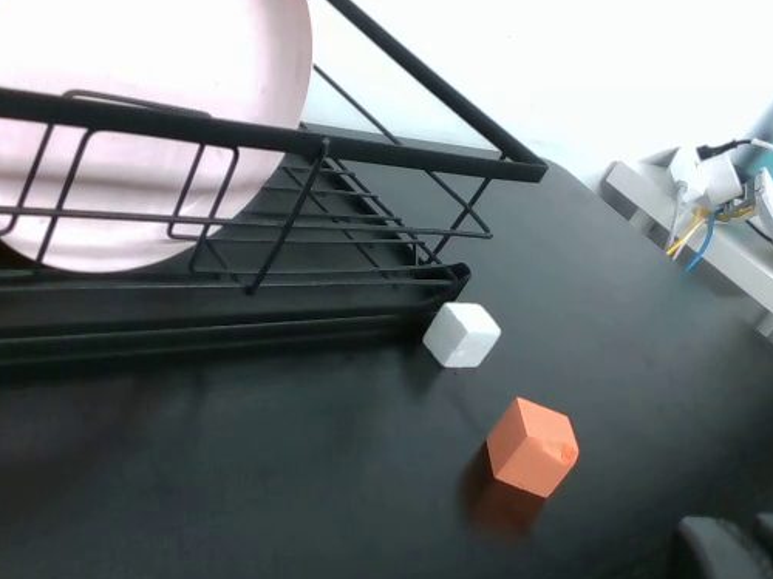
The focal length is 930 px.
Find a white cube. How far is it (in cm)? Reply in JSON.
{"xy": [463, 334], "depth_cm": 59.9}
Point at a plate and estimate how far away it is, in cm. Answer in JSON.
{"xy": [215, 40], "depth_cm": 48.3}
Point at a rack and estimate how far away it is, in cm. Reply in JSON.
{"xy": [317, 261], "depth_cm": 62.6}
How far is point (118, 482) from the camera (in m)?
0.40
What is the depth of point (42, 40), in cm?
42.1
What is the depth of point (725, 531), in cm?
10.5
